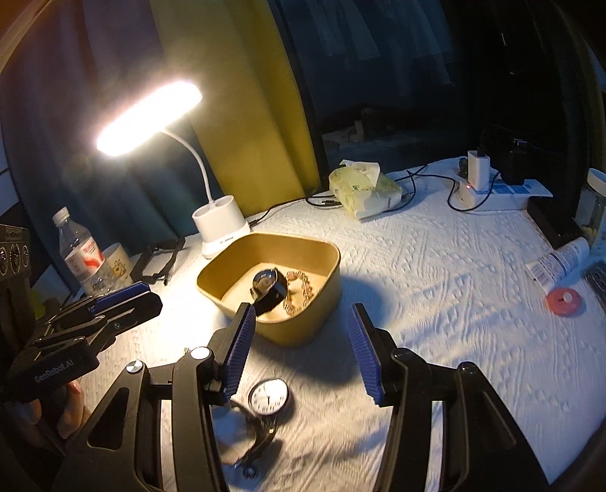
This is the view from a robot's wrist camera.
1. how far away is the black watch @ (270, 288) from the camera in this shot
203 millimetres.
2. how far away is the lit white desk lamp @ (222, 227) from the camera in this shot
425 millimetres.
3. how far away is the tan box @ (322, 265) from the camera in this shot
270 millimetres.
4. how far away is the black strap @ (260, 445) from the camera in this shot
129 millimetres.
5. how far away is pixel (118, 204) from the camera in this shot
429 millimetres.
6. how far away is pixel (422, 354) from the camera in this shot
167 millimetres.
